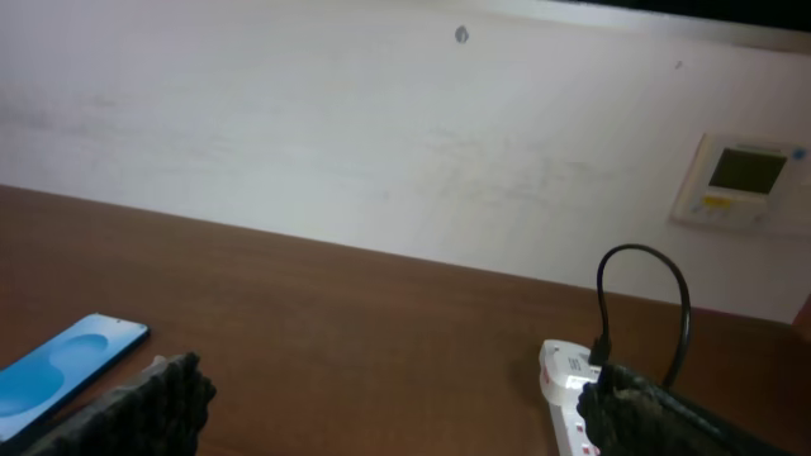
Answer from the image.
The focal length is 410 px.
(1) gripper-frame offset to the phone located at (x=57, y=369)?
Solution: 311 mm left / 198 mm down / 206 mm forward.
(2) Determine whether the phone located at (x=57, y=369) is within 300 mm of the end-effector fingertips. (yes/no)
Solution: No.
